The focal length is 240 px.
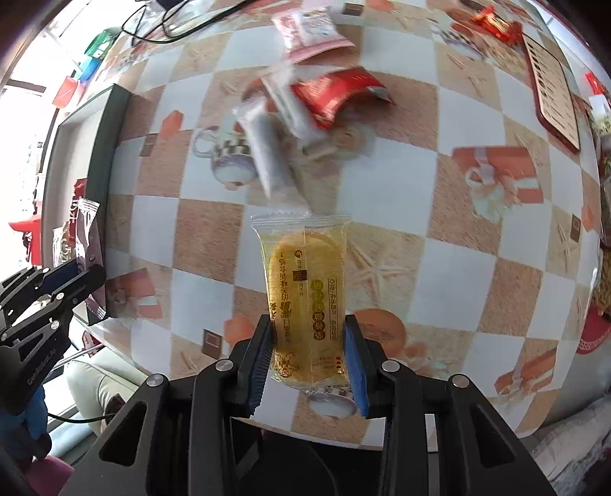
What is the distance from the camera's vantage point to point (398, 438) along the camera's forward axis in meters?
0.04

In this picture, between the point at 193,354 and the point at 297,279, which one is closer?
the point at 297,279

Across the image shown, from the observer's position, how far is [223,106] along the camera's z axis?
0.575ft

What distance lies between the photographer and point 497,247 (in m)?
0.15

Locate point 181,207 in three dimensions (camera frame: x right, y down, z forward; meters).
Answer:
(-0.116, -0.048, 0.192)

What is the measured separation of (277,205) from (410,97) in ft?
0.49

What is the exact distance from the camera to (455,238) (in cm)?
16.0

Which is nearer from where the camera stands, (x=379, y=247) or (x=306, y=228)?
(x=306, y=228)

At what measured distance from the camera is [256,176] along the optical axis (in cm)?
17.9

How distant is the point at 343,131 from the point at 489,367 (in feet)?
0.86

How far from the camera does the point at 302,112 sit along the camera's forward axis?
0.498 ft

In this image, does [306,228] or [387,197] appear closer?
[306,228]

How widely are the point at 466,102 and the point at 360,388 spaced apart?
23.9 cm

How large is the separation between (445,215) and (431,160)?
4.5 centimetres

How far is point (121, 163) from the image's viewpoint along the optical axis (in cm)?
19.8

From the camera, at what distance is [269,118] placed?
0.538 ft

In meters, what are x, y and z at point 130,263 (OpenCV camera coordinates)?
(-0.199, 0.005, 0.209)

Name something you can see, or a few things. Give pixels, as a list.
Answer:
- clear yellow cake packet [306,298]
- pink packet [87,233]
- red-framed card [554,88]
- red packet [336,95]
